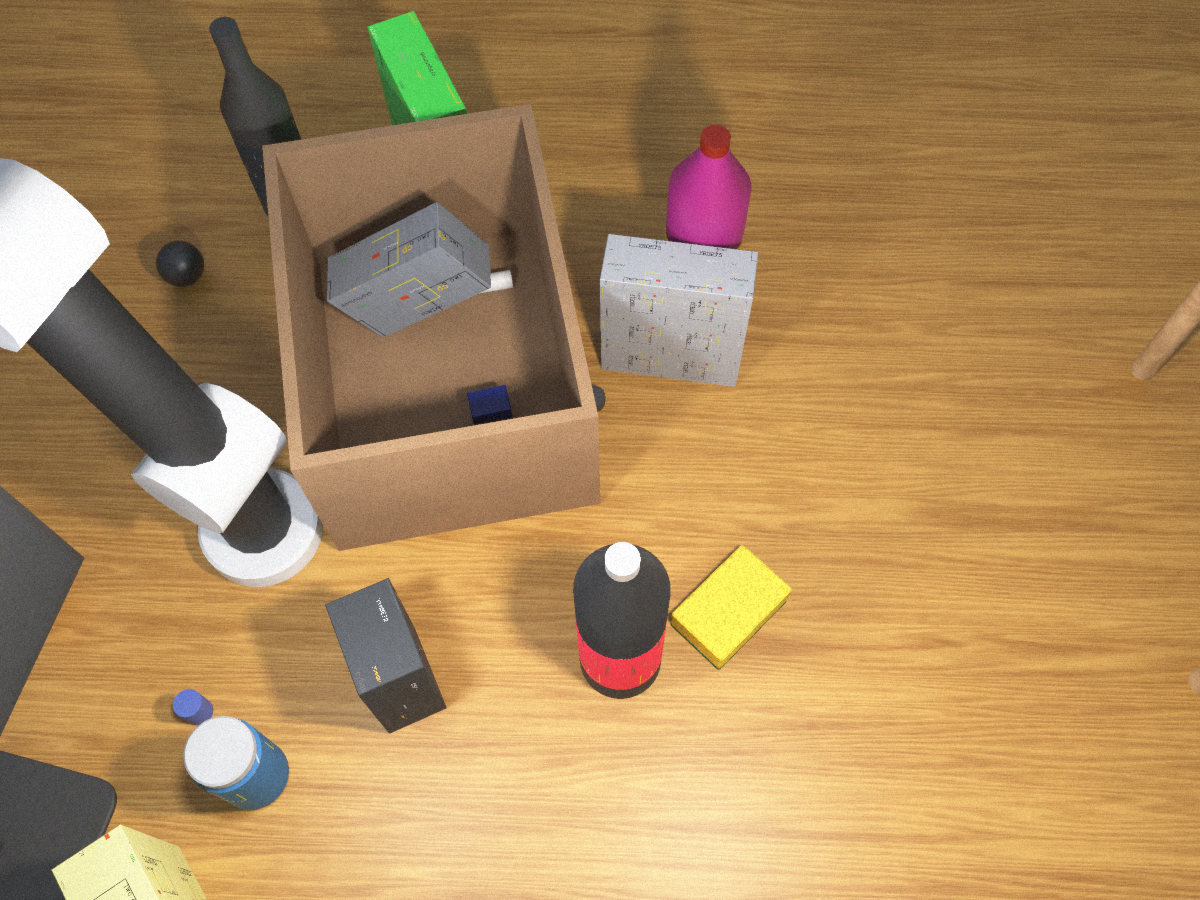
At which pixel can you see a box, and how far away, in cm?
(409,271), 133.0 cm

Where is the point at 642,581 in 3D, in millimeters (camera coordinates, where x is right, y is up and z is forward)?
(37, -113, 1017)

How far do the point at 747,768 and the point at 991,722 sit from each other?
26.3cm

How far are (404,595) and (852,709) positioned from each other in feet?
1.639

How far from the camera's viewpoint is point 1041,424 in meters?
1.388

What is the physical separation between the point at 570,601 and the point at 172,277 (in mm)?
635

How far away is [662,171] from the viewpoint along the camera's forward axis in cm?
155.3

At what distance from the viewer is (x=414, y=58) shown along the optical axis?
136.6 centimetres

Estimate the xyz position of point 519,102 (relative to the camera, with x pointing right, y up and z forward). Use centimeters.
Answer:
(-10.9, 47.3, 160.5)

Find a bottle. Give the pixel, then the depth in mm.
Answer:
(621, 618), 1031 mm

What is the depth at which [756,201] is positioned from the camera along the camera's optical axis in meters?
1.530

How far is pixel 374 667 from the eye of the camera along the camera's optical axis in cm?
110.0

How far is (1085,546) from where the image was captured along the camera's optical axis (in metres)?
1.322

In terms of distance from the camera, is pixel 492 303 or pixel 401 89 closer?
pixel 401 89

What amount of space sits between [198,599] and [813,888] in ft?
2.369

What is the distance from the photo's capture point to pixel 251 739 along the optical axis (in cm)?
111.0

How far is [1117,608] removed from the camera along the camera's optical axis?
4.236 feet

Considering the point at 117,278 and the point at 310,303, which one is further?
the point at 117,278

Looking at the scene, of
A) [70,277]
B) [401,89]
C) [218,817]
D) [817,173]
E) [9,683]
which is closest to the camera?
[70,277]
